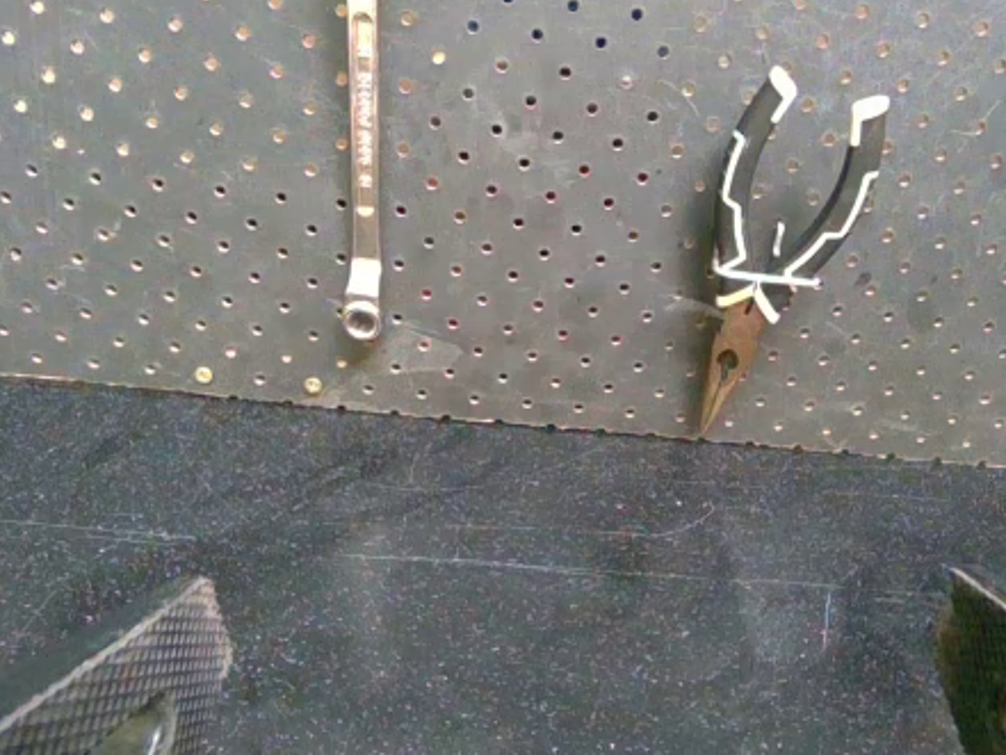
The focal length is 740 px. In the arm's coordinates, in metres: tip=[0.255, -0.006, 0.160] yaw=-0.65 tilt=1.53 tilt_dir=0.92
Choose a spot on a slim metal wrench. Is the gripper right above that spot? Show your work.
Slim metal wrench: pixel (370, 140)
Spot straight below the gripper: below the picture
Offset right in the picture ≈ -0.095 m
Offset up in the picture ≈ 0.239 m
Picture right, in the arm's axes = (cos(yaw), sin(yaw)) = (cos(-0.65), sin(-0.65)) = (0.796, -0.605)
Picture up, in the arm's axes = (-sin(yaw), cos(yaw)) = (0.605, 0.796)
Move = offset right · picture right + offset up · picture up = -0.095 · (0.796, -0.605) + 0.239 · (0.605, 0.796) = (0.069, 0.248) m
Goal = tip + move = (0.255, -0.006) + (0.069, 0.248) = (0.324, 0.242) m
Distance to move = √(0.069² + 0.248²) = 0.257 m
Lined up (within 0.02 m)? 0.257 ≥ 0.02, so no
